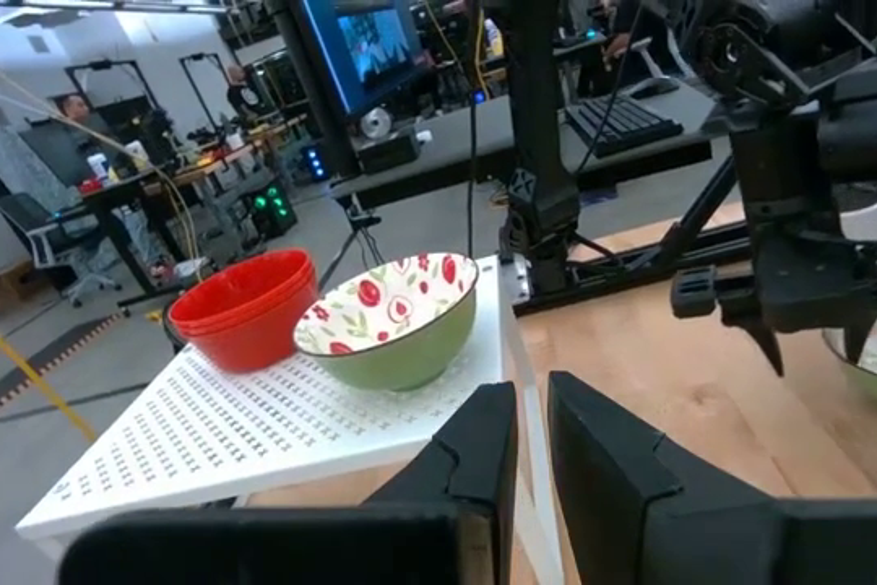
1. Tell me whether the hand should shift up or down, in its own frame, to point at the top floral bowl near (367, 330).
down
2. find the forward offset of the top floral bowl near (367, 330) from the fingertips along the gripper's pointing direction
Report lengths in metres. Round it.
0.25m
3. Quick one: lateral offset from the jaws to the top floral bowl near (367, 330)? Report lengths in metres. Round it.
left 0.09m
